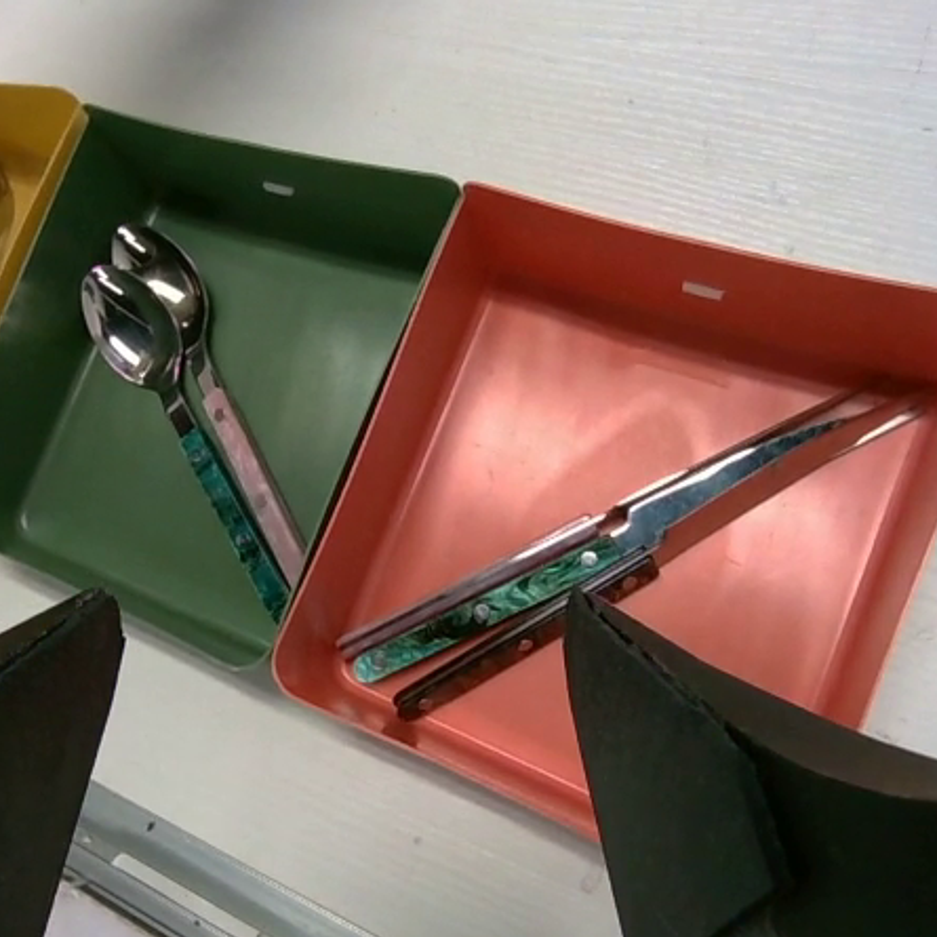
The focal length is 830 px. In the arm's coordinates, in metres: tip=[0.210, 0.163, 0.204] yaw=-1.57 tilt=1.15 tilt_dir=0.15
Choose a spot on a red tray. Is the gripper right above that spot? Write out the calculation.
Red tray: pixel (582, 356)
Going straight down, the gripper lands at: (505, 668)
Gap right in the picture: about 0.035 m
Gap up in the picture: about 0.127 m
Picture right, in the arm's axes = (cos(yaw), sin(yaw)) = (cos(-1.57), sin(-1.57)) = (0.001, -1.000)
Picture up, in the arm's axes = (-sin(yaw), cos(yaw)) = (1.000, 0.001)
Move = gap right * picture right + gap up * picture up = 0.035 * (0.001, -1.000) + 0.127 * (1.000, 0.001) = (0.127, -0.035) m
Goal = tip + move = (0.210, 0.163) + (0.127, -0.035) = (0.337, 0.128) m
Distance to move = sqrt(0.127^2 + (-0.035)^2) = 0.132 m
Lined up (within 0.02 m)? 0.132 >= 0.02, so no
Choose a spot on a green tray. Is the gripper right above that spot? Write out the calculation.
Green tray: pixel (64, 472)
Going straight down, the gripper lands at: (505, 668)
Gap right in the picture: about -0.216 m
Gap up in the picture: about 0.097 m
Picture right, in the arm's axes = (cos(yaw), sin(yaw)) = (cos(-1.57), sin(-1.57)) = (0.001, -1.000)
Picture up, in the arm's axes = (-sin(yaw), cos(yaw)) = (1.000, 0.001)
Move = gap right * picture right + gap up * picture up = -0.216 * (0.001, -1.000) + 0.097 * (1.000, 0.001) = (0.097, 0.216) m
Goal = tip + move = (0.210, 0.163) + (0.097, 0.216) = (0.307, 0.379) m
Distance to move = sqrt(0.097^2 + 0.216^2) = 0.237 m
Lined up (within 0.02 m)? 0.237 >= 0.02, so no
